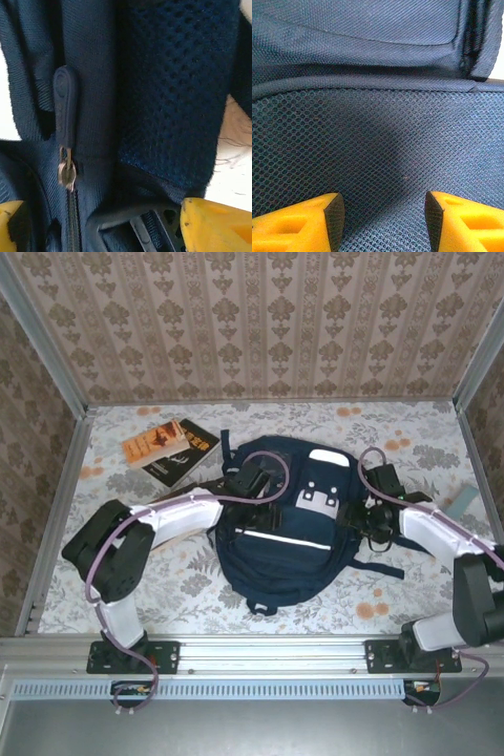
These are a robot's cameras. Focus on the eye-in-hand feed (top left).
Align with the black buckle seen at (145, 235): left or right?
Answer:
right
